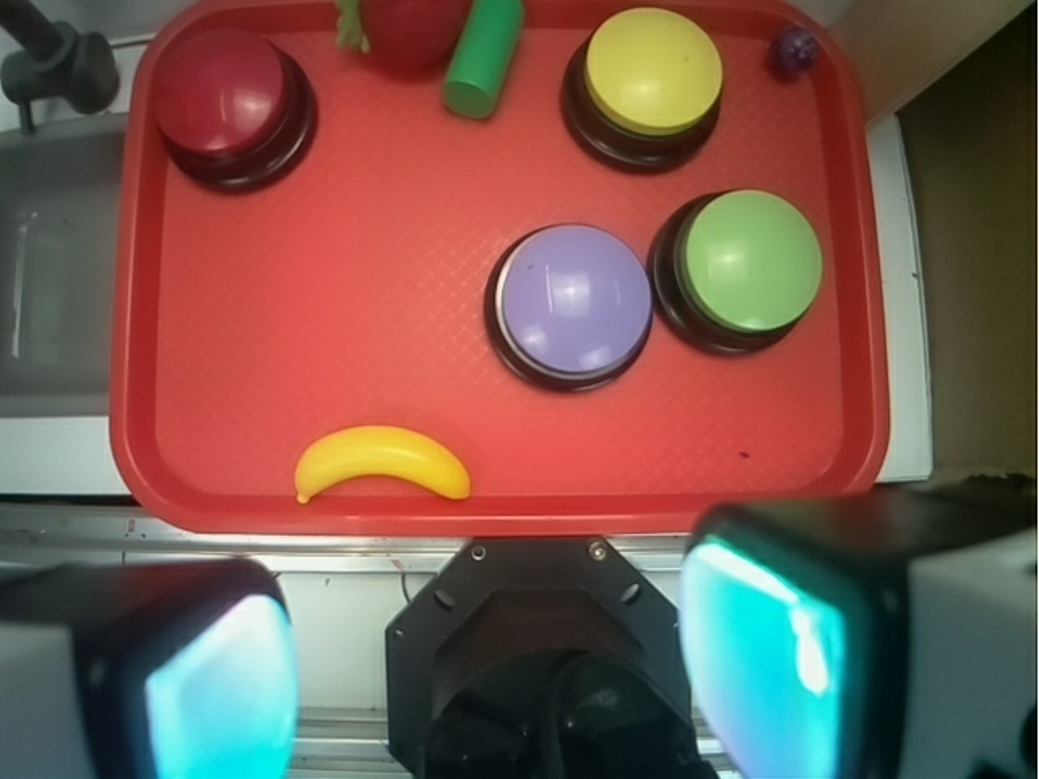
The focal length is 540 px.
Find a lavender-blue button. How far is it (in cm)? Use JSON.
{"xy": [573, 302], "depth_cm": 25.0}
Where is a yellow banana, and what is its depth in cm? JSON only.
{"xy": [383, 464], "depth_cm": 25.8}
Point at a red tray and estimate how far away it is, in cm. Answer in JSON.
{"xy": [357, 357], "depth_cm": 28.1}
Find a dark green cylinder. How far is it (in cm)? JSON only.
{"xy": [484, 55], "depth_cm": 26.3}
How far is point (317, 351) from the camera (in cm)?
28.0
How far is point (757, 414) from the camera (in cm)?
28.7
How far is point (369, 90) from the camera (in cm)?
28.8
